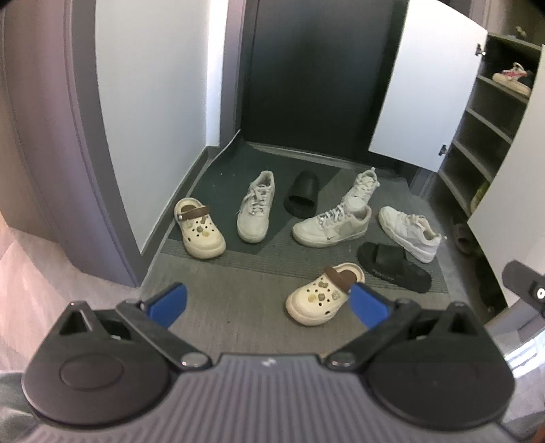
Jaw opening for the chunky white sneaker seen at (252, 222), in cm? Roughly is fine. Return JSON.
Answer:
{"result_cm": 9}
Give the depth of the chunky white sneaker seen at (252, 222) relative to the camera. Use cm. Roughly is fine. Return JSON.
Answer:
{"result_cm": 78}
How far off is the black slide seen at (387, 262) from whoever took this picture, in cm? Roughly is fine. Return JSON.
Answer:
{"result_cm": 73}
